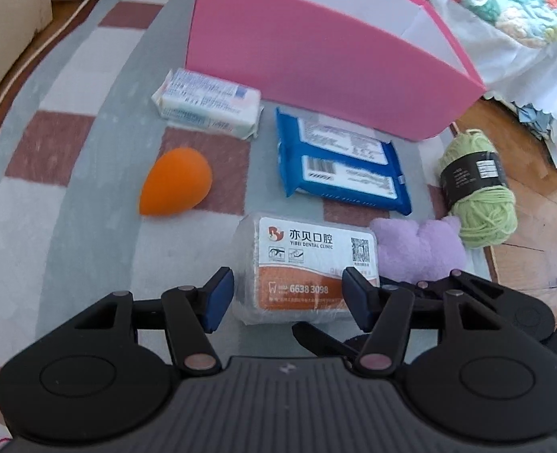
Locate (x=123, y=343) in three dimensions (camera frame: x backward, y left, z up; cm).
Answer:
(-6.4, 3.9, -3.0)

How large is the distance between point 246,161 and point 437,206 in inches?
8.22

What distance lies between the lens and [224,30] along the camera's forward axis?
0.190 m

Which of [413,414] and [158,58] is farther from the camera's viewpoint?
[158,58]

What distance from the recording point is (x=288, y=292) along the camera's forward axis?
5.78 inches

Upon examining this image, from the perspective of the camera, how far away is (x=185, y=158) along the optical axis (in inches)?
6.98

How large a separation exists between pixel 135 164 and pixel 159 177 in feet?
0.154

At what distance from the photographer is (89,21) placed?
0.237 metres

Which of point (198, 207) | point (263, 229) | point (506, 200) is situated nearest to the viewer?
point (263, 229)

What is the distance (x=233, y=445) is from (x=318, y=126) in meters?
0.242

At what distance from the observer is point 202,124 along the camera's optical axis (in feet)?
0.740

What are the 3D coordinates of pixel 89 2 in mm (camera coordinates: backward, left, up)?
(-248, 254, 287)

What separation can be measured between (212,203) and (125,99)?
0.126 metres

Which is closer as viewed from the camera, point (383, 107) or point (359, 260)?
point (359, 260)

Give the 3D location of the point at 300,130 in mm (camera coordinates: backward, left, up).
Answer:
(-234, -17, 78)

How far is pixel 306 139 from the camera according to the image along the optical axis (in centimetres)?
23.1

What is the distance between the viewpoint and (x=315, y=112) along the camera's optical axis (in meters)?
0.280

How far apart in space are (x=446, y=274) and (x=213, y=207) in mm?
188

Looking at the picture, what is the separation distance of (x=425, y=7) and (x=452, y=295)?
426mm

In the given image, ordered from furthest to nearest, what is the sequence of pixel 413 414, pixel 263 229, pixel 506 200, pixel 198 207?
1. pixel 506 200
2. pixel 198 207
3. pixel 263 229
4. pixel 413 414

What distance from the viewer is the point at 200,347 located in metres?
0.068

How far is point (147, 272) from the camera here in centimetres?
17.8

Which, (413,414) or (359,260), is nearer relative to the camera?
(413,414)
